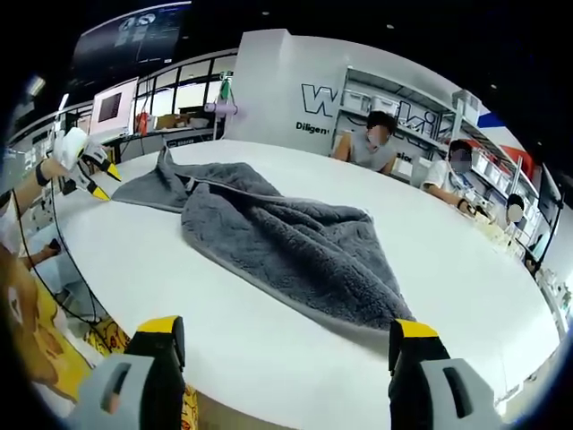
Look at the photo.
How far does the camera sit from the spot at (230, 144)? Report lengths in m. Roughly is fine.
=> 1.02 m
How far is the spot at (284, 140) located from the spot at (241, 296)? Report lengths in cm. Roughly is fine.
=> 337 cm
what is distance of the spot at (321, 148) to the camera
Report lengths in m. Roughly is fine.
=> 3.06 m
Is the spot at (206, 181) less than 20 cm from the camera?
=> nope
